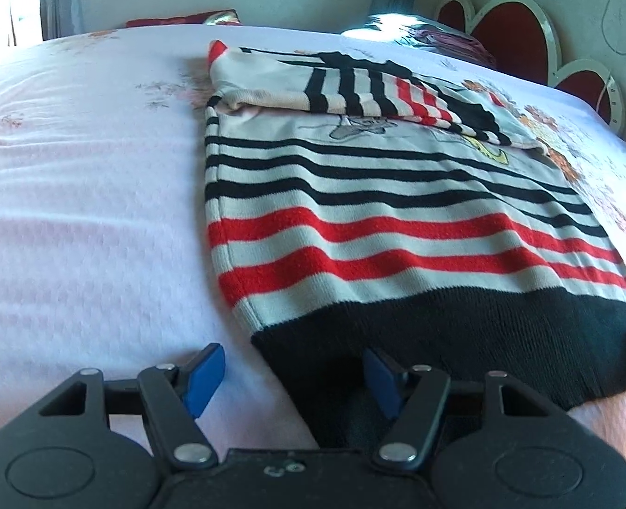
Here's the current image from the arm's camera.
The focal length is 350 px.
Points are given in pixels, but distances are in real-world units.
How long would a straight line from the spot at pixel (200, 295) to the spot at pixel (356, 319) be? A rough figure will do.
Straight line: 80 millimeters.
How long would a straight line from the spot at pixel (484, 252) to the spot at pixel (347, 159) be? A rough figure will do.
Straight line: 133 millimeters.
How long would a straight line from the spot at pixel (97, 350) to the spot at pixel (218, 168) be? A rough figure will do.
Straight line: 146 millimeters.
Estimate depth: the spot at pixel (200, 295). A rough figure will do.
Maybe 168 millimeters.
Which is the closer of the two, the spot at pixel (347, 159) or the spot at pixel (97, 350)?
Pretty sure it's the spot at pixel (97, 350).
What's the distance to the spot at pixel (218, 168) from the camera position? A rough figure will do.
It's 232 millimeters away.
Would you say the spot at pixel (484, 252) or the spot at pixel (356, 319) is farther from the camera?
Looks like the spot at pixel (484, 252).
Looking at this photo, what's the depth of the spot at pixel (502, 347)? A rough figure will do.
Around 177 millimeters.
